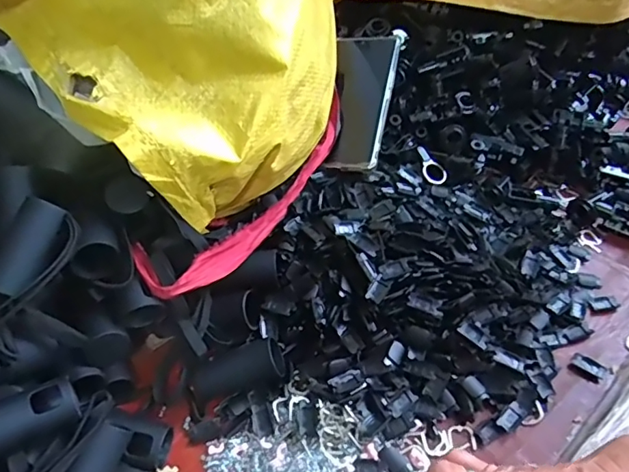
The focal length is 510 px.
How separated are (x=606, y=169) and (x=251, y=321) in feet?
1.238

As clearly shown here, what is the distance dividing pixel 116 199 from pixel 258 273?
118 mm

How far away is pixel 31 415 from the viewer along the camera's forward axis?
0.299m

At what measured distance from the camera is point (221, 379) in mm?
377

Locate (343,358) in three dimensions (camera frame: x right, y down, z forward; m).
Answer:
(0.022, 0.092, 0.383)

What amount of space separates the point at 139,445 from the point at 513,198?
382 millimetres

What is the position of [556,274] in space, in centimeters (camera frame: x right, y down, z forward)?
(20.7, 3.3, 43.7)

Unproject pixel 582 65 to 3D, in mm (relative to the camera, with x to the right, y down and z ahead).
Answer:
(309, -197, 589)

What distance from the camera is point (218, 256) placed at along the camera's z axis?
15.03 inches

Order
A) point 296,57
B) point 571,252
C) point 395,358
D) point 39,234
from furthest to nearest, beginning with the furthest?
1. point 571,252
2. point 395,358
3. point 296,57
4. point 39,234

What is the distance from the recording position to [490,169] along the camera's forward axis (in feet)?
1.780

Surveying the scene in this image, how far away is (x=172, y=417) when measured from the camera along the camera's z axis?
0.377 metres

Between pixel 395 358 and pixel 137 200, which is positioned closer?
pixel 137 200

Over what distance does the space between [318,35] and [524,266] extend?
0.820 ft

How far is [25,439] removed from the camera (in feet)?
0.975

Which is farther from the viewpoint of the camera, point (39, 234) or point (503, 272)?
point (503, 272)

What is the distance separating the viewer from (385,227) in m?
0.422

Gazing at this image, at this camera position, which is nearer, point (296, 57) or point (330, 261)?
point (296, 57)

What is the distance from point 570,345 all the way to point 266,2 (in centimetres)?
34.3

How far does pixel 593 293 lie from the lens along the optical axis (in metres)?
0.443

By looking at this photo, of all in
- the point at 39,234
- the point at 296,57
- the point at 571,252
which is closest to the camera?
the point at 39,234

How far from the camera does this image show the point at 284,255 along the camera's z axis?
0.419 m

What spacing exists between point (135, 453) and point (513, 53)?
1.670 feet
